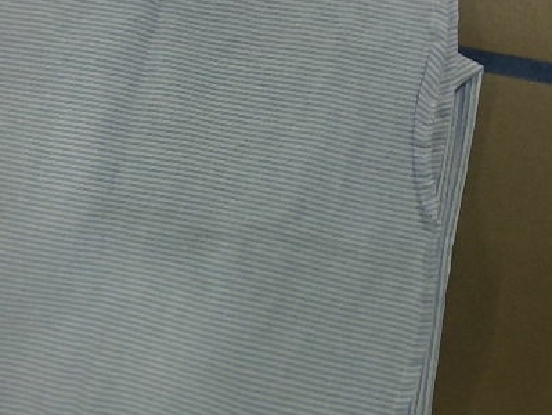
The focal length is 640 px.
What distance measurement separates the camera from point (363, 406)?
0.258 m

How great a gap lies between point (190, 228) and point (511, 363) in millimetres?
145

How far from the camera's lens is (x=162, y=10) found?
0.292 metres

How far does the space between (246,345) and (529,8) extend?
0.190 m

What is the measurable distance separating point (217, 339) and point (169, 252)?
0.041m

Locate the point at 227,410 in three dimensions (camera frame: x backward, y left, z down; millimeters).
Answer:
(-267, 19, 82)

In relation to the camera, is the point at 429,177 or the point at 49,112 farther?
the point at 49,112

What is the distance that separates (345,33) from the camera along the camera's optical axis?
0.274 m

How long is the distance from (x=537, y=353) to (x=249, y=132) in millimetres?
153

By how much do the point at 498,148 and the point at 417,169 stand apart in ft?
0.130

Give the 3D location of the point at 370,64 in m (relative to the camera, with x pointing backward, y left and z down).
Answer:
(-0.271, -0.040, -0.062)

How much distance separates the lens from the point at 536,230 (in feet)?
0.873

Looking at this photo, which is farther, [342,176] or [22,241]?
[22,241]

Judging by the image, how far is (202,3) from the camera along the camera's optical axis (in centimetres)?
29.0

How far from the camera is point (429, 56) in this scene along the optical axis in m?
0.266

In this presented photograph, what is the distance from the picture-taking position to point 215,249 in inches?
10.61

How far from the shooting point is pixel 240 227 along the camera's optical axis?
267mm

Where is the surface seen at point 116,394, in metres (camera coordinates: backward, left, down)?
(-0.275, 0.065, 0.077)

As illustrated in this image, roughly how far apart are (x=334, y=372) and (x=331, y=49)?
0.445 feet

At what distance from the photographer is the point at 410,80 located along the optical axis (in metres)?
0.269

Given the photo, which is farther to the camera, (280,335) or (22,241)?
(22,241)
